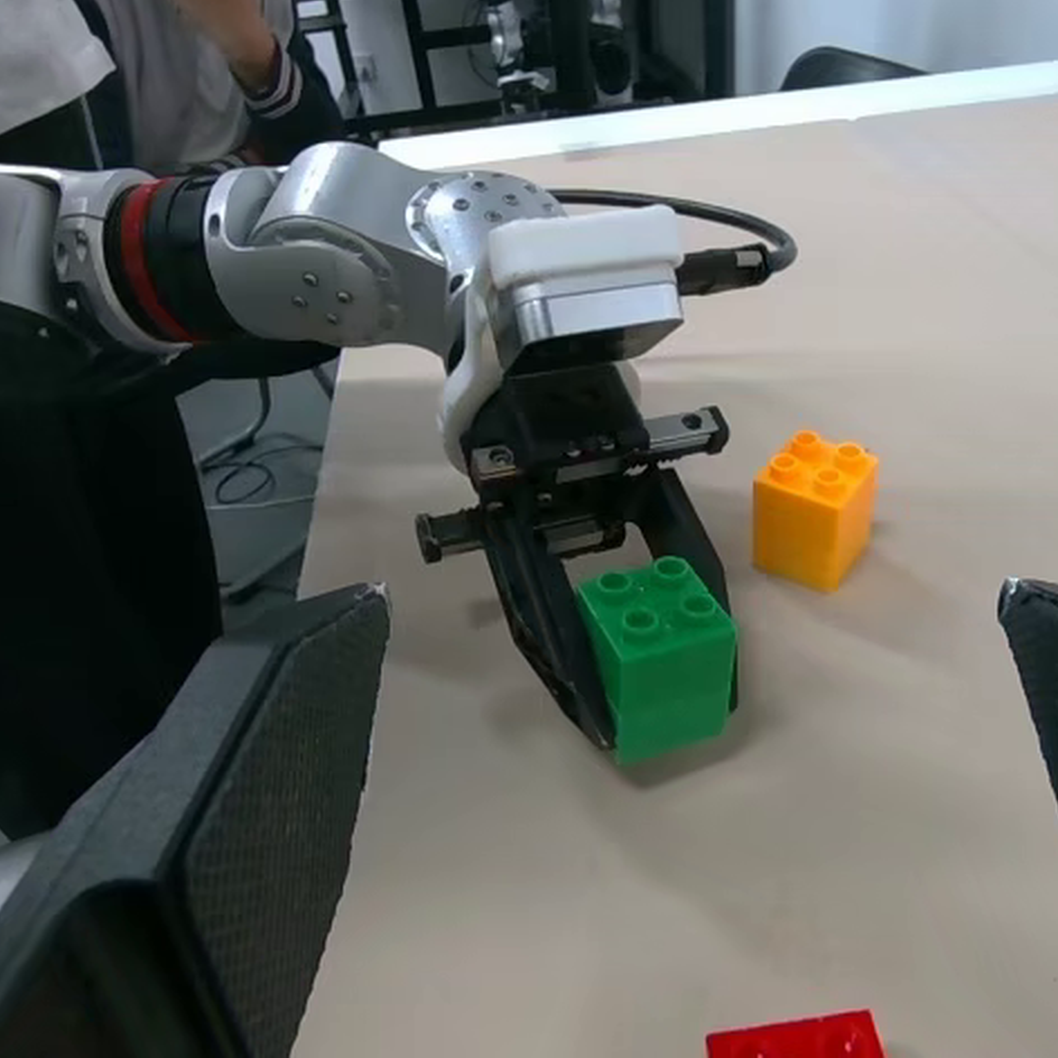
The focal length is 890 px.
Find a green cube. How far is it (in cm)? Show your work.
Position in the image: (664, 642)
Opposite edges: (645, 567), (687, 746)
Size in pixels = √((687 − 645)² + (746 − 567)²) = 184 px
Real size ≈ 4.7 cm
Depth = focal length × real size / size in pixels = 890 × 4.7 / 184 = 22.7 cm
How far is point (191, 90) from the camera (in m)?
1.09
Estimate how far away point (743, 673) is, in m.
0.27
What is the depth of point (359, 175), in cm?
29.0
